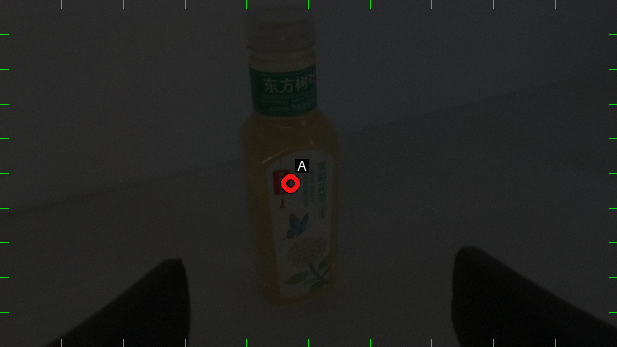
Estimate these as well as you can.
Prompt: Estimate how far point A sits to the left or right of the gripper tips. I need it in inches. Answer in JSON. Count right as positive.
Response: {"right_in": -0.6}

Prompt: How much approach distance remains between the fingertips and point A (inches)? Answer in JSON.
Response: {"result_in": 6.1}

